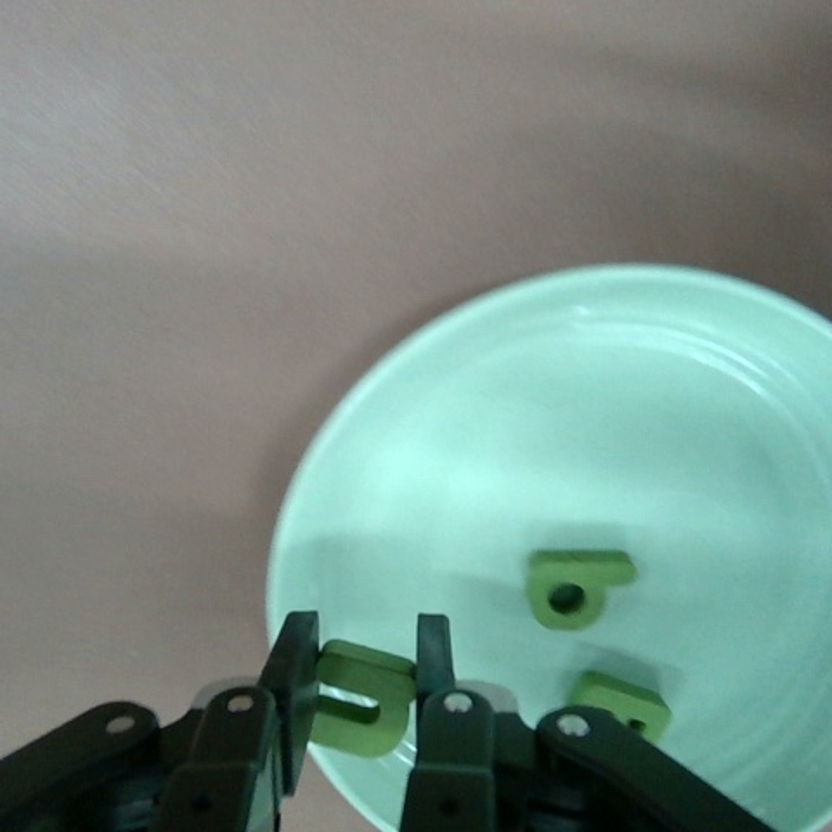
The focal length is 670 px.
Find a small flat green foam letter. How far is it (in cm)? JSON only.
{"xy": [363, 721], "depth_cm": 14.4}
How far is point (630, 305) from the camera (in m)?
0.183
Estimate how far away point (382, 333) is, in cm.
20.4
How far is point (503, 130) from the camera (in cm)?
19.2
